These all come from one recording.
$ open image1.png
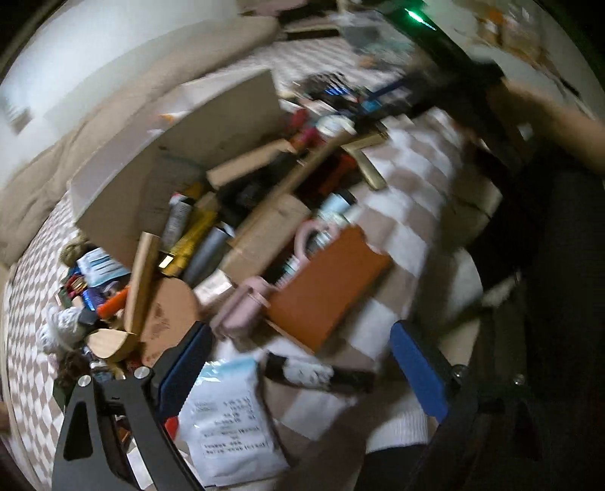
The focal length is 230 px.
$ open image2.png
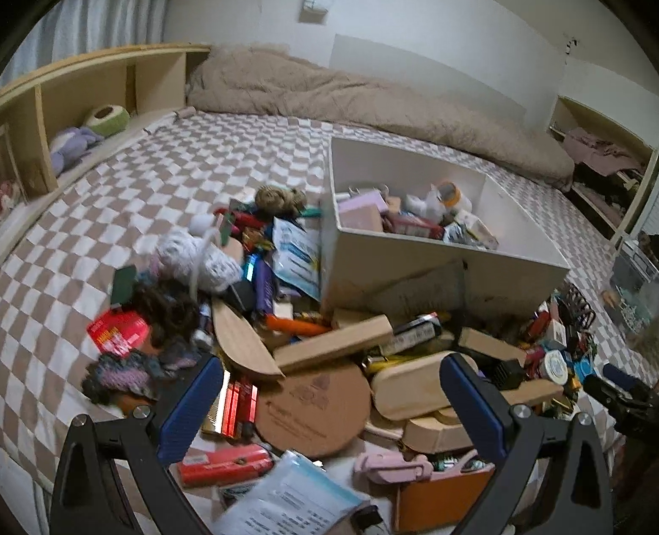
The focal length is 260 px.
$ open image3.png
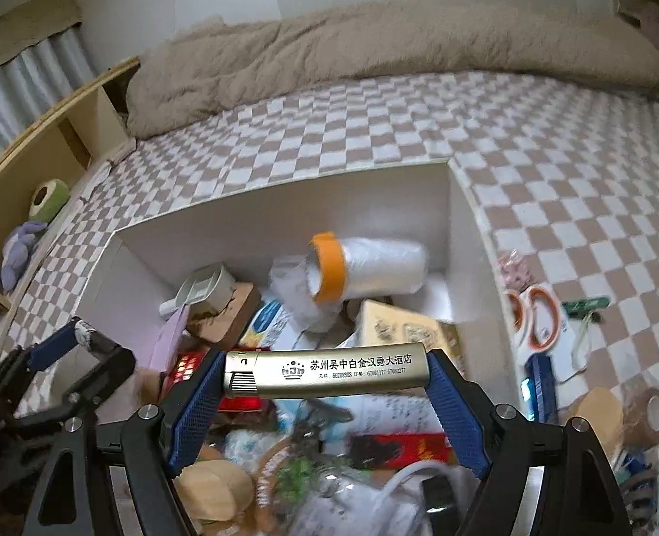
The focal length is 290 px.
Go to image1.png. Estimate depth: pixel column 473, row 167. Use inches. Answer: 19.5 inches
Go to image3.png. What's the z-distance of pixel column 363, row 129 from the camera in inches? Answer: 17.6 inches
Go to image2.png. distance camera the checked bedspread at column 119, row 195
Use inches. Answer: 13.5 inches
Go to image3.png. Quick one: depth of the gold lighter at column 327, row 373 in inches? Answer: 4.1 inches
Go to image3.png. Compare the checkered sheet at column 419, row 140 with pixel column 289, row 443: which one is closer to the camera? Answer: Pixel column 289, row 443
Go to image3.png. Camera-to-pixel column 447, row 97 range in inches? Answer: 19.2 inches
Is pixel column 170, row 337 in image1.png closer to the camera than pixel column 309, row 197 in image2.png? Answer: Yep
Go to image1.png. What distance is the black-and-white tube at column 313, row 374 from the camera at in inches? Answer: 5.7 inches
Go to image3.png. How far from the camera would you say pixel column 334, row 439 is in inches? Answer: 6.2 inches
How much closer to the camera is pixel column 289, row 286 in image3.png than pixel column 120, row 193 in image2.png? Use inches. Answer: 5.2 inches
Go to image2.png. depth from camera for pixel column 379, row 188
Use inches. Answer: 16.9 inches
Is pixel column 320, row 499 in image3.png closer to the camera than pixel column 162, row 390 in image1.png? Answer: Nope
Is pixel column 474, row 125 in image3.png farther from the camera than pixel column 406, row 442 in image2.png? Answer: Yep
